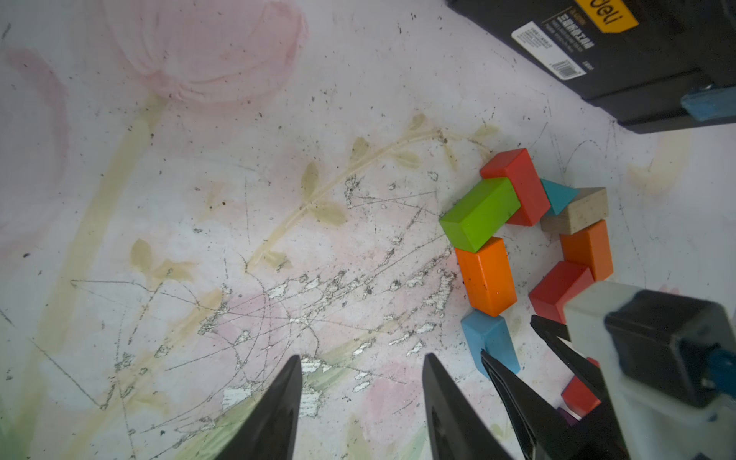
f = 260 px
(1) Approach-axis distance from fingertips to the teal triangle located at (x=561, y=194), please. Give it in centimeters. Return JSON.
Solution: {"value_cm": 16.4}
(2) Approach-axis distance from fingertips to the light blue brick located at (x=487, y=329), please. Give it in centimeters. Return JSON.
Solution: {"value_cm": 10.3}
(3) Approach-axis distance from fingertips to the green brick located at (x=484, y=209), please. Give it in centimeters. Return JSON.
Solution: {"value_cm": 13.1}
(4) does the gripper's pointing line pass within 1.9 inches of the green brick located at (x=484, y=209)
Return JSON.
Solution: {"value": false}
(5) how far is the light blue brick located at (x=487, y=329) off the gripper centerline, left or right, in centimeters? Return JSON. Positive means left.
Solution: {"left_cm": -11.0}
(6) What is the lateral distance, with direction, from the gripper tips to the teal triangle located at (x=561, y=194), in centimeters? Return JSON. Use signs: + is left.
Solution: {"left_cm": -18.5}
